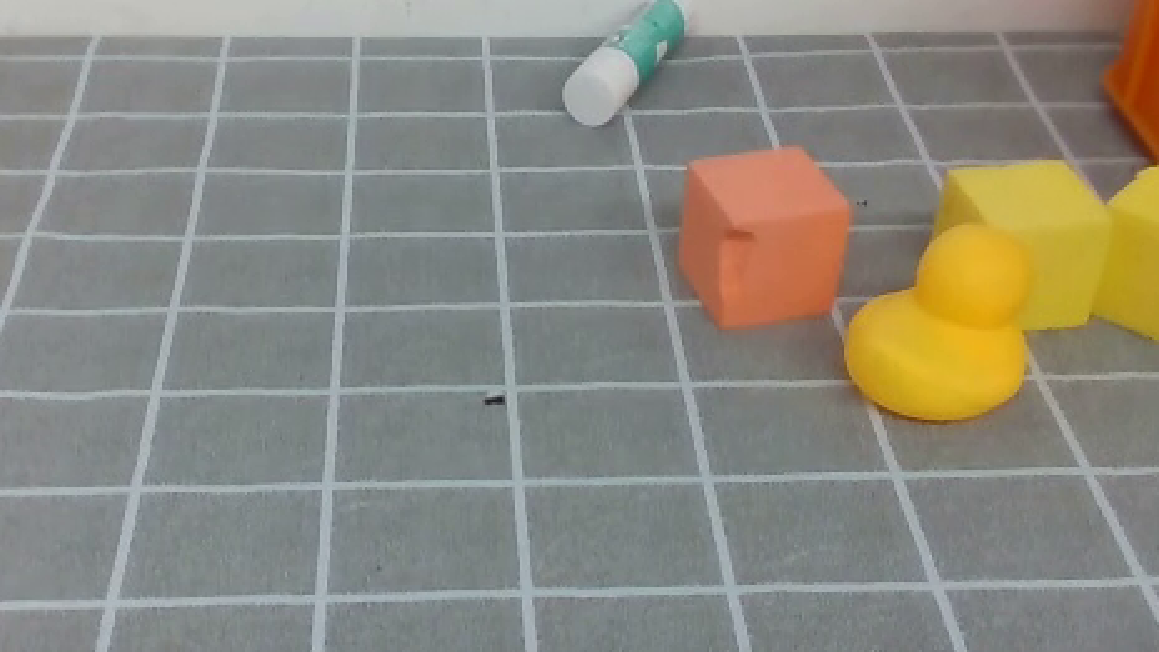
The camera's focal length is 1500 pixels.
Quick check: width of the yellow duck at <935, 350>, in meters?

0.041 meters

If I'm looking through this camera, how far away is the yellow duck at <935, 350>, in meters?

0.402 meters

